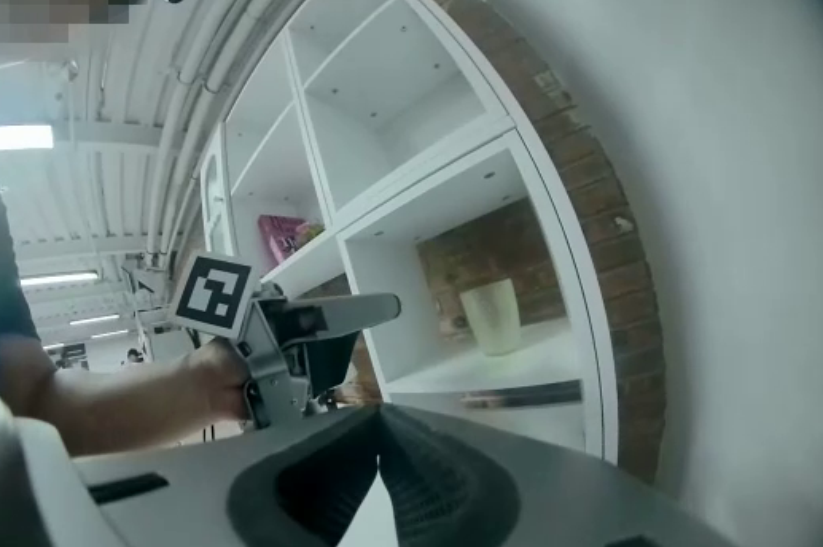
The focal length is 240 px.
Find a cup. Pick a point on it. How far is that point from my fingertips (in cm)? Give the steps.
Where the fingertips would meet: at (365, 401), depth ≈ 10.7 cm
Cup: at (492, 306), depth ≈ 29.8 cm
Ahead = object depth - fingertip depth = 29.8 - 10.7 = 19.1 cm
Right of the fingertips ≈ 15.4 cm
Down from the fingertips ≈ -3.0 cm
Total distance = √(ahead² + right² + down²) = √(19.1² + 15.4² + (-3.0)²) = 24.7 cm
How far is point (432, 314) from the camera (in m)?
0.505
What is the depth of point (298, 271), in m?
0.527
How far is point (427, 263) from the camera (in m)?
0.619
